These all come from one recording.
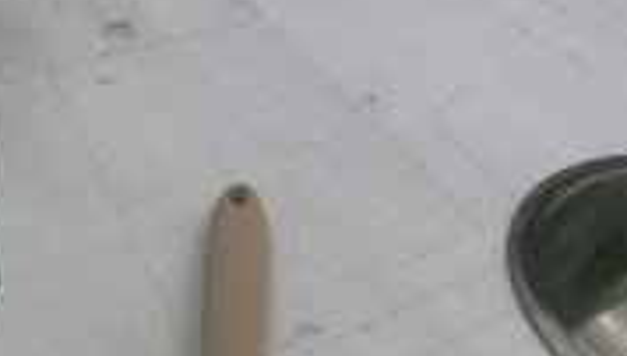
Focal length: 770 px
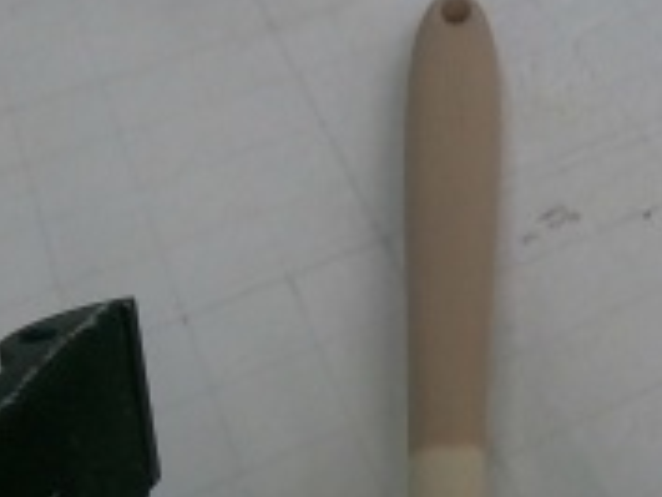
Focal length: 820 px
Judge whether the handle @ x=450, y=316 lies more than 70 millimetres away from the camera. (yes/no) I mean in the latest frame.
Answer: yes
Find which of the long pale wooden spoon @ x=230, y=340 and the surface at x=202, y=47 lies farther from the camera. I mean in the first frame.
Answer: the surface at x=202, y=47
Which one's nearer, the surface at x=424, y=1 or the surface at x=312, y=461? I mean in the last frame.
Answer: the surface at x=312, y=461
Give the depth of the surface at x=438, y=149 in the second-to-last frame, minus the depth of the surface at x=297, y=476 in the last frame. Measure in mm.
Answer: 189 millimetres
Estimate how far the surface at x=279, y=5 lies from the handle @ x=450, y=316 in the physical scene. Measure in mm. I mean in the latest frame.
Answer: around 120 millimetres
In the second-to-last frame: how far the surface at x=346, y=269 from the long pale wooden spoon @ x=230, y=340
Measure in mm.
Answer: around 63 millimetres
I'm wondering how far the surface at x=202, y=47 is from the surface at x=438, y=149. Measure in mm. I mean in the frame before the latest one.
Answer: around 148 millimetres
